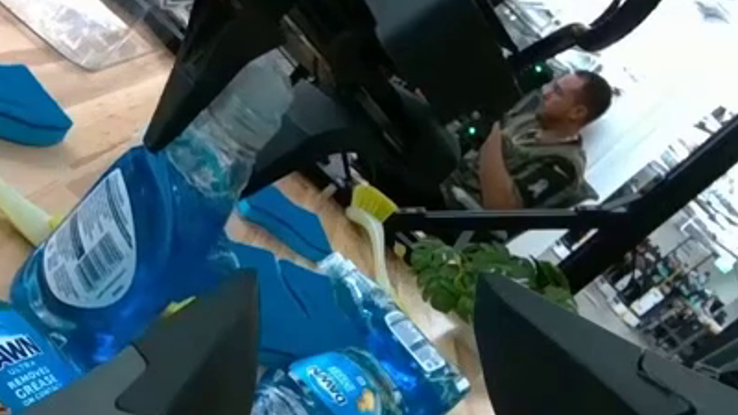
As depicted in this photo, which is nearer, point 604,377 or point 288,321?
point 604,377

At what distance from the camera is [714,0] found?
13.798 ft

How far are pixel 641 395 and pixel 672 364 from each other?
12mm

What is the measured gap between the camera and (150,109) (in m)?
0.56

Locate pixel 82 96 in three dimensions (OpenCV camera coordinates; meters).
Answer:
(-0.237, -0.092, 0.475)

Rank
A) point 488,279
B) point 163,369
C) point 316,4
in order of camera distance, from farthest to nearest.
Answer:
point 316,4 → point 488,279 → point 163,369

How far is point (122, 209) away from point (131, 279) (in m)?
0.03

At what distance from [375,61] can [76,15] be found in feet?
1.22

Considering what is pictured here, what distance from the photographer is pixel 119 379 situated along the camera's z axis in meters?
0.06

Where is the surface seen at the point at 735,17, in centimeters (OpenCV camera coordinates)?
(243.7, -127.2, 413.4)

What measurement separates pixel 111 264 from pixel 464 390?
31.0cm

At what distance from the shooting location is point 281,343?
407 mm

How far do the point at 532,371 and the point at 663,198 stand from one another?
0.75 meters

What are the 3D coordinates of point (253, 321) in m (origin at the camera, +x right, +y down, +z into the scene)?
(-0.018, 0.018, 0.093)

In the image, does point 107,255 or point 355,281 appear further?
point 355,281

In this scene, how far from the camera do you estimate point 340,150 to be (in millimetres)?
281

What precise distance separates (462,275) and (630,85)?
416.5cm

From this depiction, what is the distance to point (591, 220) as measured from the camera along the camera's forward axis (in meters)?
0.78

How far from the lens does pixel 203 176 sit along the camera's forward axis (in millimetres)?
252

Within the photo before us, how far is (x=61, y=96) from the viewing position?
0.45m

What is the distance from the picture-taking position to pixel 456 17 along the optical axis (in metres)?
0.20

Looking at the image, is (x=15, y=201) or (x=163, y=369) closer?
(x=163, y=369)

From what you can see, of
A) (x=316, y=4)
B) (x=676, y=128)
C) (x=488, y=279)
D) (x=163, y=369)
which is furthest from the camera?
(x=676, y=128)
